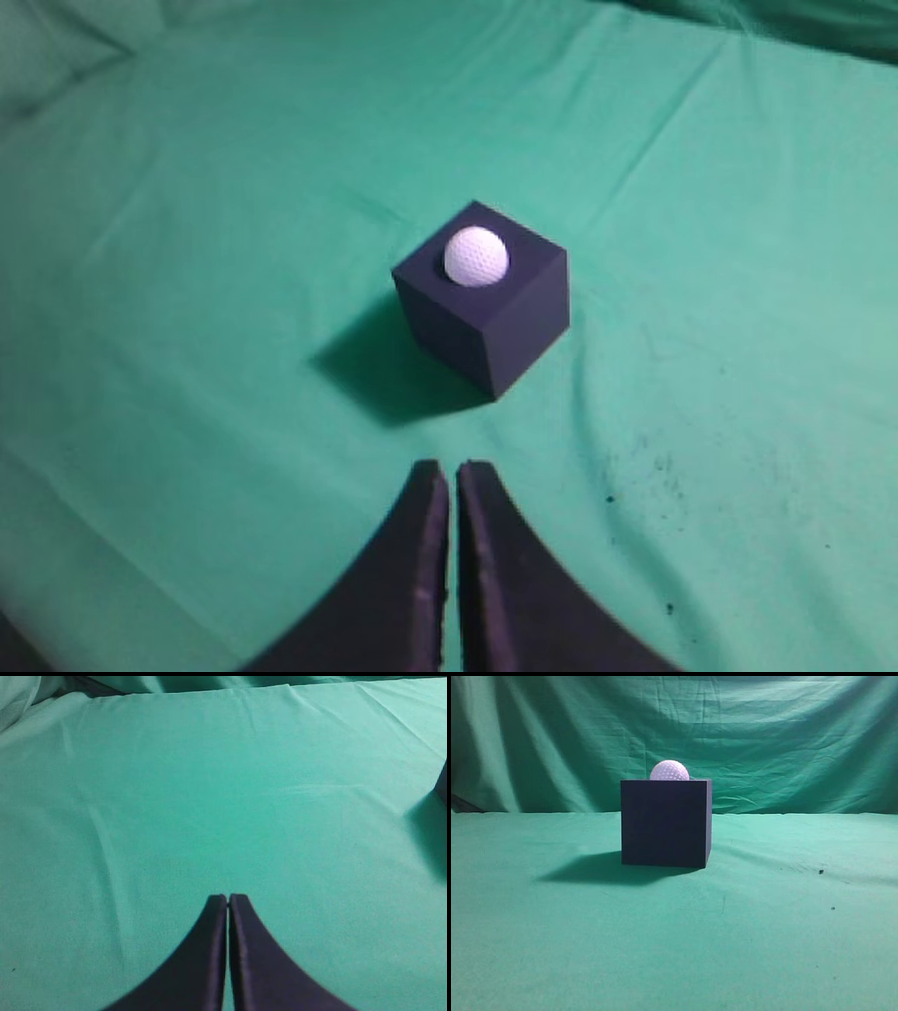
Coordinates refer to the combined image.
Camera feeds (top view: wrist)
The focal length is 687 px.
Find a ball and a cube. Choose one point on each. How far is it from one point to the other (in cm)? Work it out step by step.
Ball: at (476, 255), depth ≈ 41.2 cm
Cube: at (499, 315), depth ≈ 40.0 cm
Gap across the image ≈ 3.8 cm
Depth gap = 41.2 - 40.0 = 1.2 cm
Distance = sqrt(gap across the image^2 + depth gap^2) = sqrt(3.8^2 + 1.2^2) = 4.0 cm
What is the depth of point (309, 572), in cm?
40.8
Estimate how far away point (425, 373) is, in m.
0.480
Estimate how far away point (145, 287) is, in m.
0.585
